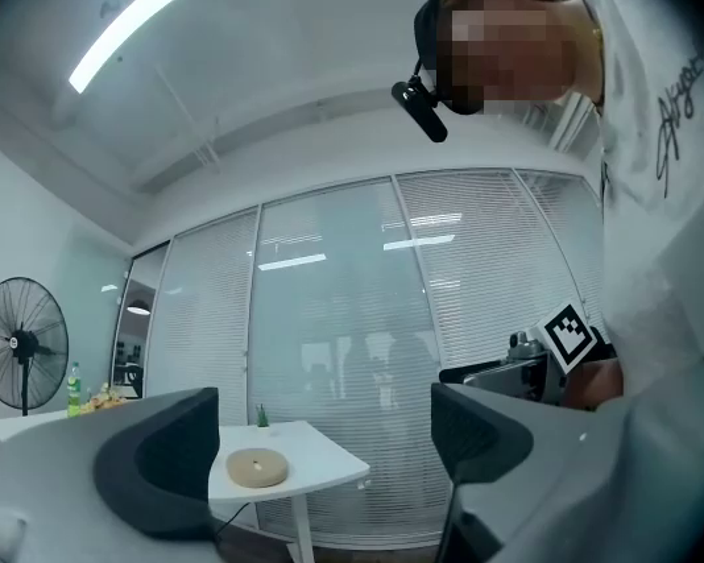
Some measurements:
(1) need distance the surface at (183, 327) to the surface at (418, 317)
Solution: The straight-line distance between the surface at (183, 327) and the surface at (418, 317) is 1641 mm.
(2) Let me know the depth of the surface at (389, 386).
Solution: From where the picture was taken, the surface at (389, 386) is about 920 mm away.
(3) How far would I have to move to get from the surface at (328, 393) to the surface at (160, 301) in a straight line?
Solution: The segment joining the surface at (328, 393) and the surface at (160, 301) has a length of 1692 mm.
(4) Given the surface at (393, 240) and the surface at (328, 393), return the one farther from the camera.
Solution: Seen from the camera, of the surface at (393, 240) and the surface at (328, 393) the further one is the surface at (393, 240).
(5) Does the surface at (451, 121) or the surface at (183, 327) sit farther from the camera?
Solution: Between the surface at (451, 121) and the surface at (183, 327), the greater distance from the camera belongs to the surface at (451, 121).
(6) What's the 3D distance the surface at (389, 386) to the surface at (451, 121)?
Solution: The distance separating the surface at (389, 386) and the surface at (451, 121) is roughly 2463 mm.
(7) Tell which is farther away: the surface at (418, 317) or the surface at (160, 301).
Solution: Between the surface at (418, 317) and the surface at (160, 301), the greater distance from the camera belongs to the surface at (160, 301).
